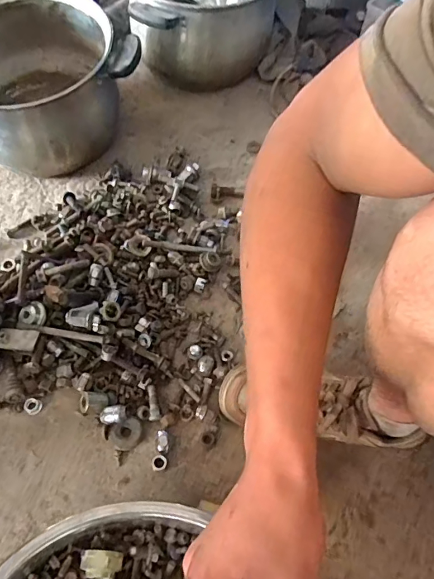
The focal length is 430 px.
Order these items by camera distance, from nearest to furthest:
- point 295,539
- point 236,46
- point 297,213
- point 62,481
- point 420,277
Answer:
1. point 420,277
2. point 295,539
3. point 297,213
4. point 62,481
5. point 236,46

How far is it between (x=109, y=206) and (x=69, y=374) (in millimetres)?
291

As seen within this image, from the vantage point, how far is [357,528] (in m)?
0.503

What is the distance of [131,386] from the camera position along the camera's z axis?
0.559 m

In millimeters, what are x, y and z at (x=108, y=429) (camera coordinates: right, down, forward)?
(-139, 180, 520)

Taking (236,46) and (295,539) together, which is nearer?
(295,539)

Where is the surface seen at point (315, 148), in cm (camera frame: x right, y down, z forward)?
(5.7, -8.0, 26.9)

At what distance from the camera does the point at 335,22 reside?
1005 millimetres

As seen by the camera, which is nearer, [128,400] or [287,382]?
[287,382]

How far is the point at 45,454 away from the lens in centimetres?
51.5

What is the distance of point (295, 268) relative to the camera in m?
0.276

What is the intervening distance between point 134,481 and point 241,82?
766mm

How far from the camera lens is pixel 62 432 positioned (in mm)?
533

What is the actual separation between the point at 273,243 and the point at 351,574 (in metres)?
0.429

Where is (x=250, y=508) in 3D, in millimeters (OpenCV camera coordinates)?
(19, 126, 233)

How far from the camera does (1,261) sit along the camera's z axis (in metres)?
0.654

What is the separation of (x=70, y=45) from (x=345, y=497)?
870 millimetres

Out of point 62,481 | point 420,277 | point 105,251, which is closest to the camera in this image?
point 420,277

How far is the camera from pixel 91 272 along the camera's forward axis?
0.618 m

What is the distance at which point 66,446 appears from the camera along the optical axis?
525mm

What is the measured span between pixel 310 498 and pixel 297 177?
0.191 m

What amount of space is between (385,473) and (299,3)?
88.7 cm

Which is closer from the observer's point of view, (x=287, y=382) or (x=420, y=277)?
(x=420, y=277)
